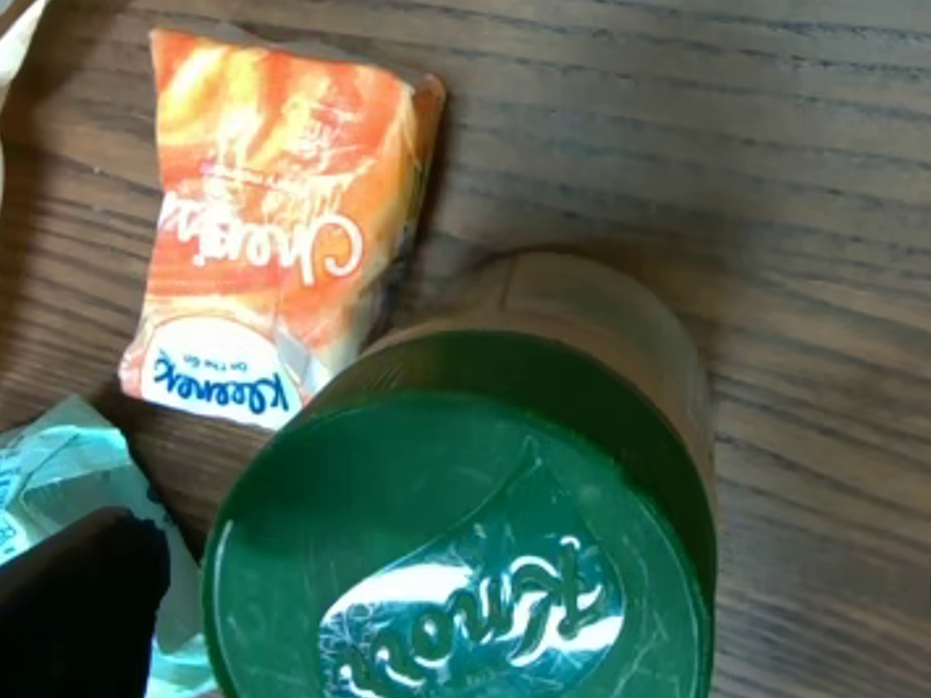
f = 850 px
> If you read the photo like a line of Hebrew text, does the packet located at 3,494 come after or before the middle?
After
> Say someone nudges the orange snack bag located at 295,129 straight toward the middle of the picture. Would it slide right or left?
Right
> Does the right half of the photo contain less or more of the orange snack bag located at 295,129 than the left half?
Less
